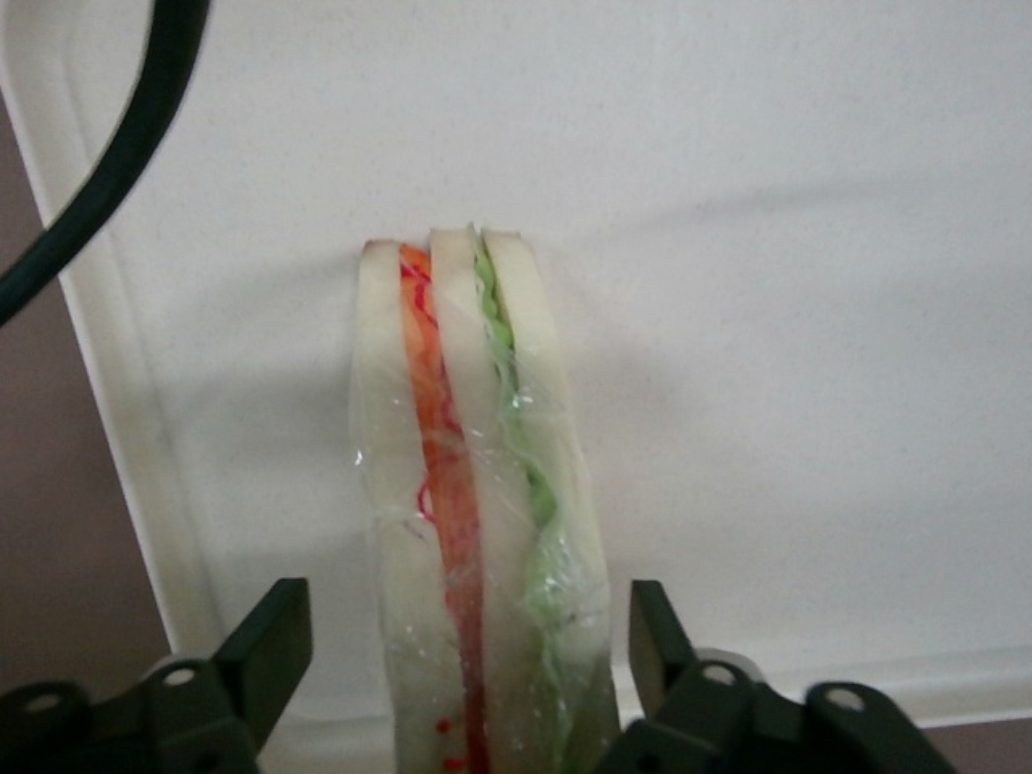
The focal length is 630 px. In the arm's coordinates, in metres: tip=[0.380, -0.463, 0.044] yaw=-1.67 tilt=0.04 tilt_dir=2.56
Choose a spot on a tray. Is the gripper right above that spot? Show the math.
Tray: pixel (768, 197)
Where the gripper would land: (474, 595)
Offset right in the image ~ 0.084 m
Offset up in the image ~ 0.103 m
Image right, in the arm's axes = (cos(yaw), sin(yaw)) = (cos(-1.67), sin(-1.67)) = (-0.099, -0.995)
Image up, in the arm's axes = (-sin(yaw), cos(yaw)) = (0.995, -0.099)
Move = offset right * image right + offset up * image up = 0.084 * (-0.099, -0.995) + 0.103 * (0.995, -0.099) = (0.094, -0.094) m
Target = tip + move = (0.380, -0.463) + (0.094, -0.094) = (0.474, -0.557) m
Length of the move = sqrt(0.094**2 + (-0.094)**2) = 0.133 m
Lined up (within 0.02 m)? 0.133 >= 0.02, so no
